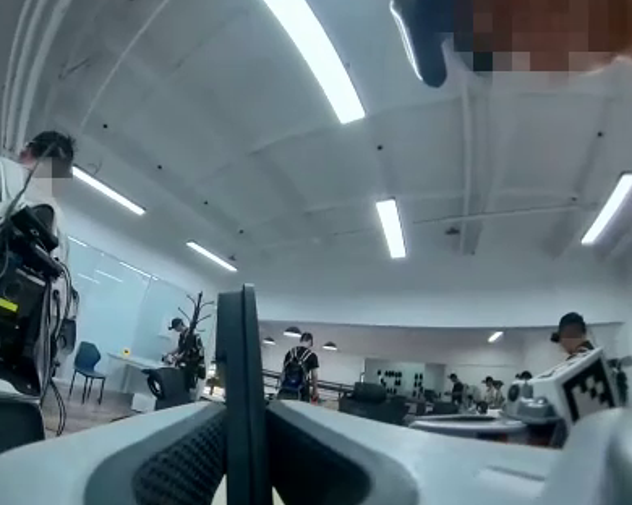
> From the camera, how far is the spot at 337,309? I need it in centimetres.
about 471.8 cm
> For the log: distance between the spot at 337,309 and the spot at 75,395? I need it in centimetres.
about 461.6 cm
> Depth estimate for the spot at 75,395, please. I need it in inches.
about 73.9 in
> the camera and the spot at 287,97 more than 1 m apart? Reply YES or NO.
YES
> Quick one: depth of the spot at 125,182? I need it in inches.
about 128.7 in
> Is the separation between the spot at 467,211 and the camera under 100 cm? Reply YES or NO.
NO
